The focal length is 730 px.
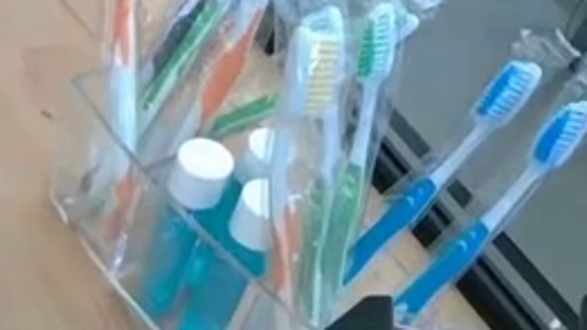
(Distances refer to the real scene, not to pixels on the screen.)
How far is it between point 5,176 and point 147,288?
98 mm

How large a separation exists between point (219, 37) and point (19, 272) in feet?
0.454

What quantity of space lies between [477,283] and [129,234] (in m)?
0.201

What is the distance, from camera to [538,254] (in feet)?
6.031

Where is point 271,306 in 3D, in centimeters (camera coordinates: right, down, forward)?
(-0.8, 5.7, 29.6)

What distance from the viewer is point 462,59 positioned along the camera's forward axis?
7.977ft

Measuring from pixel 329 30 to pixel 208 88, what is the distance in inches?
3.73

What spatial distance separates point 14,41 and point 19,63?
20 millimetres

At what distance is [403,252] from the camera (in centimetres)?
43.8

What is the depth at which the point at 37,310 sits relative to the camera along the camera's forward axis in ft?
1.105

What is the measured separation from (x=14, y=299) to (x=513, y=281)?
26.7cm

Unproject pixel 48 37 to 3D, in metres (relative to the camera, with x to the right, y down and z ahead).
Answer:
(-0.142, -0.075, 0.466)

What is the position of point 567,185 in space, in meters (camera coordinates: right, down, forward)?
(0.835, 0.060, 2.125)

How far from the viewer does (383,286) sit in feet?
1.358

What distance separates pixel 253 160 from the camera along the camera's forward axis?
30.5 centimetres

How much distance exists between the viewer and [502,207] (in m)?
0.284

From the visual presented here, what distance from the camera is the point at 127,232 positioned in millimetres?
351

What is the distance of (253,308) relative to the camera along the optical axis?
309 mm
